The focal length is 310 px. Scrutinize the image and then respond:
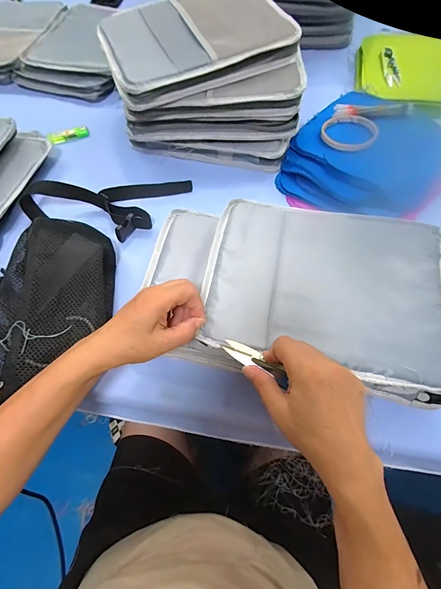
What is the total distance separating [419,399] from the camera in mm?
329

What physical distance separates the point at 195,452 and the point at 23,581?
0.40 m

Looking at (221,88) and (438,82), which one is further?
(438,82)

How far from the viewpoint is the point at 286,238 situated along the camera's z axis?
0.41 m

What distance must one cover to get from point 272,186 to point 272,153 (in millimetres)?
53

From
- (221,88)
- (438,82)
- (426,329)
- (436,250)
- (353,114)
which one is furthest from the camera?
(438,82)

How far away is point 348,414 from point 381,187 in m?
0.38

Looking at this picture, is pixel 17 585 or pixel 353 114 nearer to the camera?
pixel 17 585

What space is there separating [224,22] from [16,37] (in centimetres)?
49.6

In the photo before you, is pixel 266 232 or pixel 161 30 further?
pixel 161 30

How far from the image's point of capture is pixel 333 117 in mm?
529

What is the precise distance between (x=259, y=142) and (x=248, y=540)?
59.3cm

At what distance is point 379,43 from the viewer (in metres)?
0.66

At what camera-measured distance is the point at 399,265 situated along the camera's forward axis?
15.21 inches

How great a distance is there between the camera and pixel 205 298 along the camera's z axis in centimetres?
37.0

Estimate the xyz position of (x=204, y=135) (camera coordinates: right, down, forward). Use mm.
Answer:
(-27, -270, 524)

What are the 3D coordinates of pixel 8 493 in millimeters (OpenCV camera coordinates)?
(-196, 184, 286)

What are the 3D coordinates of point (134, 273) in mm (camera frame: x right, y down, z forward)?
(-129, -31, 463)

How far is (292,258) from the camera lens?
1.299 ft

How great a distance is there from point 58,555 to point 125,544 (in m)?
0.14

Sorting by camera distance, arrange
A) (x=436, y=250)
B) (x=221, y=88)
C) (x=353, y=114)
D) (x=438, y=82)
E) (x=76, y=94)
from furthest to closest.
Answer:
(x=76, y=94)
(x=438, y=82)
(x=353, y=114)
(x=221, y=88)
(x=436, y=250)

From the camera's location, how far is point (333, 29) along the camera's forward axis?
2.201 ft

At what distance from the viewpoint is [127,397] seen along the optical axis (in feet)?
1.27
